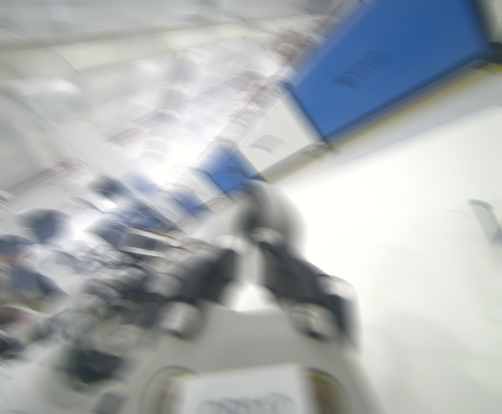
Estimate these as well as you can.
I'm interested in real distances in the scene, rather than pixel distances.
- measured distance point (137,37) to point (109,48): 0.52 meters
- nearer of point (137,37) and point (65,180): point (137,37)
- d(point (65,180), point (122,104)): 2.13 meters
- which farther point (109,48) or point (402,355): point (109,48)
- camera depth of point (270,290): 0.09 meters
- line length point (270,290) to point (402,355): 0.16 meters
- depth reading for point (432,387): 0.13 meters
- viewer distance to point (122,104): 3.69 meters
